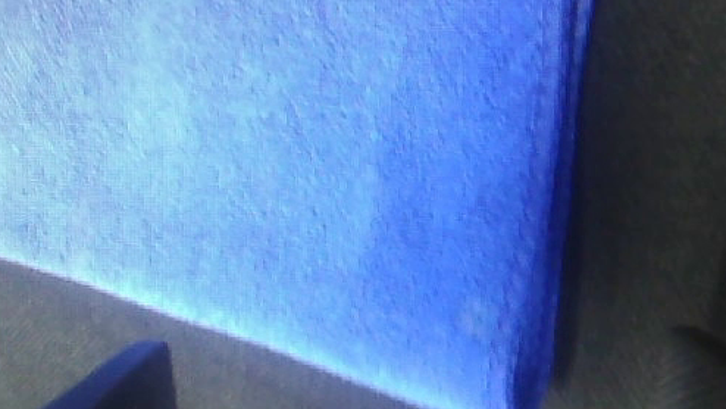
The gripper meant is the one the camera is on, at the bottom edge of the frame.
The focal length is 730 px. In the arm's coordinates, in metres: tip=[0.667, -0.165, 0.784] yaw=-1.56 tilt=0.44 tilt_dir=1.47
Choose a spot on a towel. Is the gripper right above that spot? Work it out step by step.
Towel: at (257, 105)
Spot straight below the gripper: (466, 315)
Gap right in the picture ≈ -0.053 m
Gap up in the picture ≈ 0.036 m
Picture right, in the arm's axes = (cos(yaw), sin(yaw)) = (cos(-1.56), sin(-1.56)) = (0.011, -1.000)
Picture up, in the arm's axes = (-sin(yaw), cos(yaw)) = (1.000, 0.011)
Move = gap right * picture right + gap up * picture up = -0.053 * (0.011, -1.000) + 0.036 * (1.000, 0.011) = (0.035, 0.053) m
New position = tip + move = (0.667, -0.165) + (0.035, 0.053) = (0.702, -0.112) m
Distance to move = sqrt(0.035^2 + 0.053^2) = 0.064 m
Lined up (within 0.02 m)? 0.064 >= 0.02, so no
